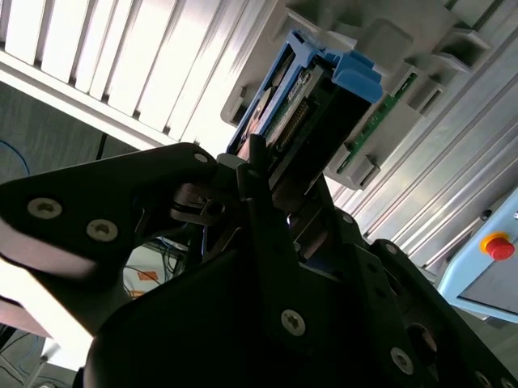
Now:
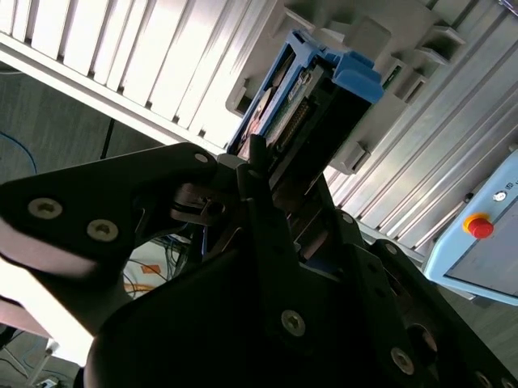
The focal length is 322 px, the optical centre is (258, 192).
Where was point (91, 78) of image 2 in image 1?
[73, 85]
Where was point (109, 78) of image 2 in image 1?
[92, 85]
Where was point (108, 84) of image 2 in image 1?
[91, 92]
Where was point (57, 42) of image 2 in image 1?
[33, 45]
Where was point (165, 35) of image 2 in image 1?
[153, 38]
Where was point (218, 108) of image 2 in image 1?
[213, 118]
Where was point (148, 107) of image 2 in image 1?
[136, 116]
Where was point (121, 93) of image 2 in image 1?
[105, 102]
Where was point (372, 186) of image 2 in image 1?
[381, 201]
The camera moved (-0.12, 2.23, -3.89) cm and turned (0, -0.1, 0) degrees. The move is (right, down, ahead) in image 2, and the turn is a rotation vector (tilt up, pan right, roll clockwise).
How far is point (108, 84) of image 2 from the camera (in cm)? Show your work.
In image 1: (91, 92)
Lens distortion: small
Without the rotation = (91, 92) rotated by (0, 0.1, 0) degrees = (92, 92)
Disparity in x = 92 - 108 = -16 px
Pixels from centre = 92 - 258 = -166 px
Depth = (focal length · move right - pixels from centre · move ahead) / disparity = (322 · (-0.12) - (-166) · (-3.89)) / (-16) = (-38.64 - 645.74) / (-16) = -684.38 / (-16) = 42.8 cm
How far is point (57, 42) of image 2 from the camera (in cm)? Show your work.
In image 1: (33, 45)
Lens distortion: small
Without the rotation = (33, 45) rotated by (0, 0.1, 0) degrees = (34, 45)
Disparity in x = 34 - 57 = -23 px
Pixels from centre = 34 - 258 = -224 px
Depth = (focal length · move right - pixels from centre · move ahead) / disparity = (322 · (-0.12) - (-224) · (-3.89)) / (-23) = (-38.64 - 871.36) / (-23) = -910 / (-23) = 39.6 cm
